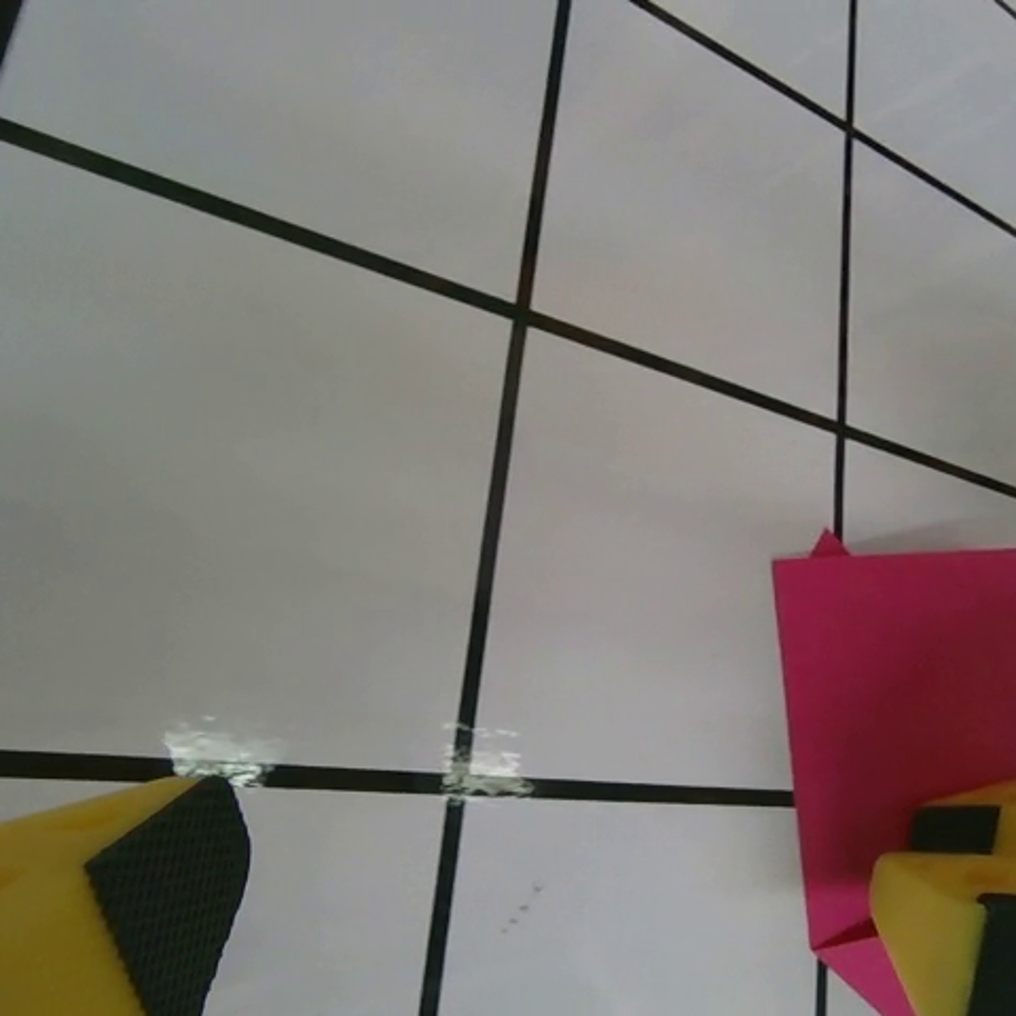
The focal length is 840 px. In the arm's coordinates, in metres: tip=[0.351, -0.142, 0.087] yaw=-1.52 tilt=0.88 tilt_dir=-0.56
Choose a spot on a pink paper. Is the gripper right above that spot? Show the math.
Pink paper: at (919, 657)
Where the gripper would land: (410, 770)
Offset right in the picture ≈ 0.141 m
Offset up in the picture ≈ 0.025 m
Picture right, in the arm's axes = (cos(yaw), sin(yaw)) = (cos(-1.52), sin(-1.52)) = (0.051, -0.999)
Picture up, in the arm's axes = (-sin(yaw), cos(yaw)) = (0.999, 0.051)
Move = offset right × picture right + offset up × picture up = 0.141 × (0.051, -0.999) + 0.025 × (0.999, 0.051) = (0.032, -0.140) m
Goal = tip + move = (0.351, -0.142) + (0.032, -0.140) = (0.383, -0.282) m
Distance to move = √(0.032² + (-0.140)²) = 0.144 m
Lined up (within 0.02 m)? 0.144 ≥ 0.02, so no
